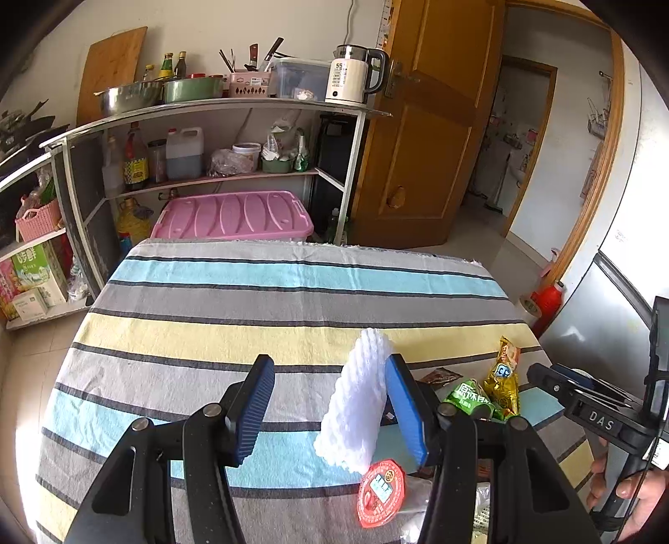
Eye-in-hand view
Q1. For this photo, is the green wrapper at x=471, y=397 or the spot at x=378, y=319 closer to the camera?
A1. green wrapper at x=471, y=397

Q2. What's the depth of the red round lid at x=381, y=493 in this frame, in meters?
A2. 0.116

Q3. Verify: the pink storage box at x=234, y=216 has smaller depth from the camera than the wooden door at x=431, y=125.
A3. Yes

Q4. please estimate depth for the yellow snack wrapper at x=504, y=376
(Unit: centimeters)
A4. 20.4

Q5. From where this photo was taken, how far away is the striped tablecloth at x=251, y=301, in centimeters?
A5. 25.9

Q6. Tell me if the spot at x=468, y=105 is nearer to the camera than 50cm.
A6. No

